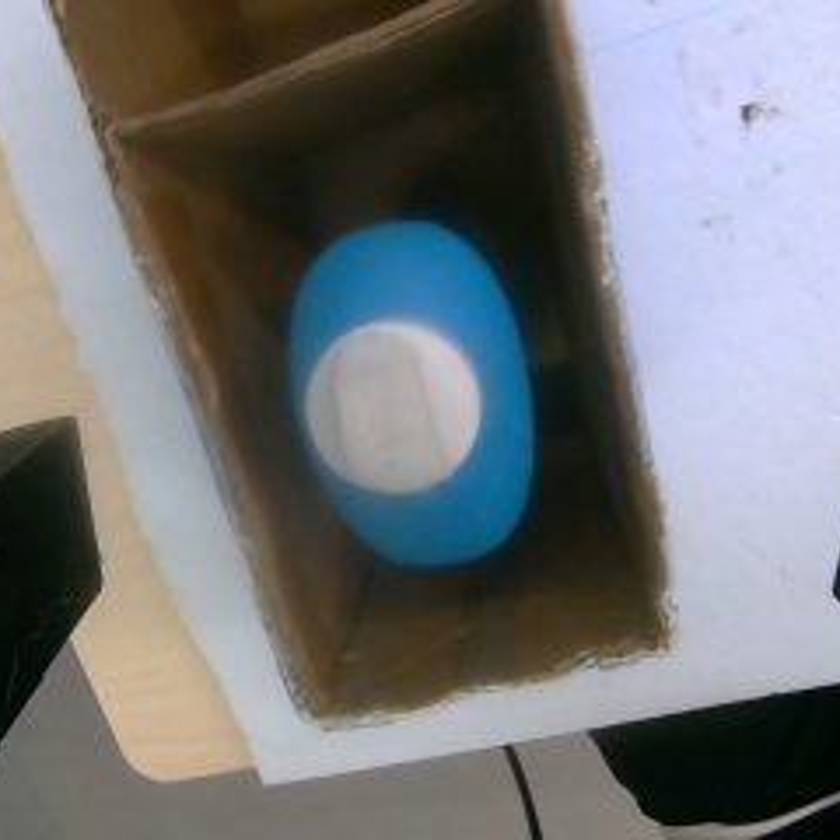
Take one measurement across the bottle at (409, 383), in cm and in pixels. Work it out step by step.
Real span ≈ 7.7 cm
Edge pixels: (391, 226), (431, 563)
Apparent span = √((431 − 391)² + (563 − 226)²) = 339 px
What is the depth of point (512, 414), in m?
0.165
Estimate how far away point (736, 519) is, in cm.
33.6
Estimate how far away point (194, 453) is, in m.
0.363
